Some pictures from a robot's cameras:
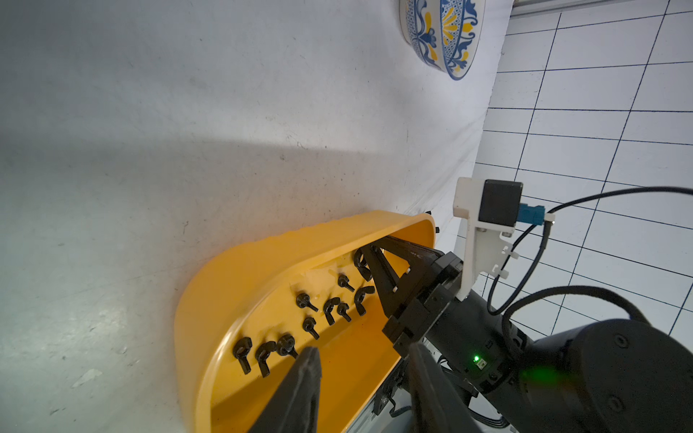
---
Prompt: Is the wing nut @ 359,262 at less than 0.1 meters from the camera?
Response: No

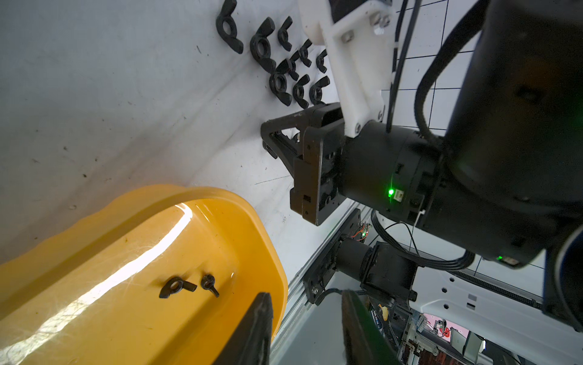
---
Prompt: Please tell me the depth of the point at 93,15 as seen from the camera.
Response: The point at 93,15 is at a depth of 0.107 meters.

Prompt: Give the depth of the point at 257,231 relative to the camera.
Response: Judging by eye, the point at 257,231 is 0.133 meters from the camera.

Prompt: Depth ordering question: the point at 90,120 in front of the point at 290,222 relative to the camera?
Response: Yes

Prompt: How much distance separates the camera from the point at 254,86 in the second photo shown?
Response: The distance between the lens and the point at 254,86 in the second photo shown is 0.194 meters.

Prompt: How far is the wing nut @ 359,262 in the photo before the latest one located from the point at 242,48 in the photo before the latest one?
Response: A straight line from the wing nut @ 359,262 in the photo before the latest one to the point at 242,48 in the photo before the latest one would be 0.199 meters long.

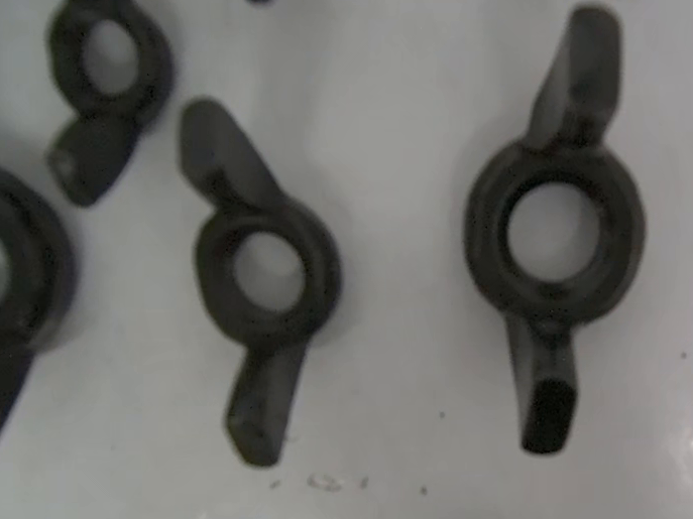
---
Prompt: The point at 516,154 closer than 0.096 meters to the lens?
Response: Yes

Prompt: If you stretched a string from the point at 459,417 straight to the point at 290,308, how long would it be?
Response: Between the point at 459,417 and the point at 290,308, the distance is 0.024 meters.

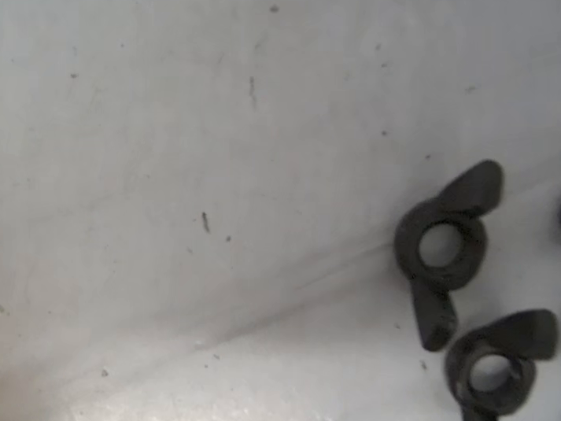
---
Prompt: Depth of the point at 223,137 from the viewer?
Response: The camera's distance to the point at 223,137 comes out to 0.128 meters.

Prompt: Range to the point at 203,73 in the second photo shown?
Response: From the lens, the point at 203,73 in the second photo shown is about 0.157 meters away.

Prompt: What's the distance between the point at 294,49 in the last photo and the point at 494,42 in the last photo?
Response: The distance from the point at 294,49 in the last photo to the point at 494,42 in the last photo is 0.045 meters.

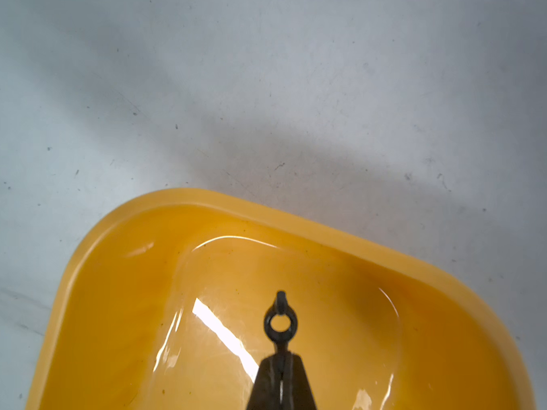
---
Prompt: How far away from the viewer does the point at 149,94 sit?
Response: From where the picture was taken, the point at 149,94 is about 0.164 meters away.

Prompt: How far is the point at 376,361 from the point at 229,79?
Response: A string stretched from the point at 376,361 to the point at 229,79 would measure 0.168 meters.

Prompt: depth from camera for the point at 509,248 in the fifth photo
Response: The distance between the lens and the point at 509,248 in the fifth photo is 0.135 meters.

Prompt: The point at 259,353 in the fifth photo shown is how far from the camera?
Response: The camera's distance to the point at 259,353 in the fifth photo shown comes out to 0.149 meters.

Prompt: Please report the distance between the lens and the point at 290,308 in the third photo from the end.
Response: The camera is separated from the point at 290,308 in the third photo from the end by 0.084 meters.

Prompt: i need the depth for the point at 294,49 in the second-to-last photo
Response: The camera's distance to the point at 294,49 in the second-to-last photo comes out to 0.126 meters.

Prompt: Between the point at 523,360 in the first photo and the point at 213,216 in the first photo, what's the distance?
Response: As the crow flies, the point at 523,360 in the first photo to the point at 213,216 in the first photo is 0.223 meters.

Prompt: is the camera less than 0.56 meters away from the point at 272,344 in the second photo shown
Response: Yes

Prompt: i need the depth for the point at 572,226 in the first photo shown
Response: The point at 572,226 in the first photo shown appears at a camera distance of 0.538 meters.

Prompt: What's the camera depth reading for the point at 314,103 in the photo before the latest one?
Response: The camera's distance to the point at 314,103 in the photo before the latest one comes out to 0.127 meters.

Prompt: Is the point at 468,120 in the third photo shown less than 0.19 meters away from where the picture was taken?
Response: Yes

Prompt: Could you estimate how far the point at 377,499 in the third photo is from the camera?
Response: The camera's distance to the point at 377,499 in the third photo comes out to 0.088 meters.

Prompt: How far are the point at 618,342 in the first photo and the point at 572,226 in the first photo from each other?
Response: A string stretched from the point at 618,342 in the first photo to the point at 572,226 in the first photo would measure 0.530 meters.

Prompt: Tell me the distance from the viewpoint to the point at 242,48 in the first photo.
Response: Seen from the camera, the point at 242,48 in the first photo lies at a depth of 0.131 meters.

